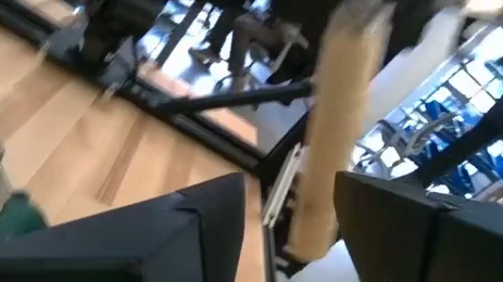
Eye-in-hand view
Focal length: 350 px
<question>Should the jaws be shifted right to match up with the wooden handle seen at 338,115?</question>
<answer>Yep.</answer>
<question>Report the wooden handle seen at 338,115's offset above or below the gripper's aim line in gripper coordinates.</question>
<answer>Up 22 mm.</answer>
